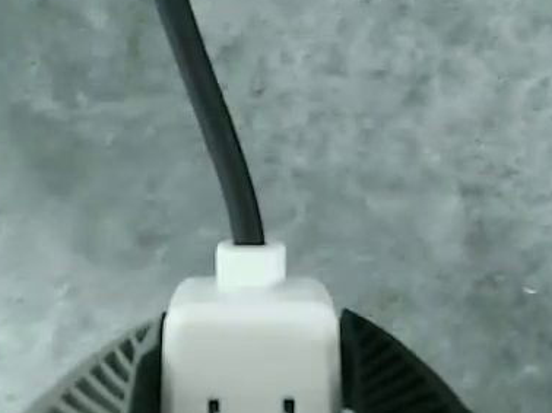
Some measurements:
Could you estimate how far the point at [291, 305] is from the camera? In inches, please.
Roughly 4.5 in.
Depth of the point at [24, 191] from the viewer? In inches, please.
Roughly 5.8 in from the viewpoint.
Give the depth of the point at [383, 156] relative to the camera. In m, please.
0.151 m from the camera.
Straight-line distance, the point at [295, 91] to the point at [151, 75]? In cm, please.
3.1 cm
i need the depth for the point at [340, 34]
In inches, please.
The point at [340, 34] sits about 5.5 in away.
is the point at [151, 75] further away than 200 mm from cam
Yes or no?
no
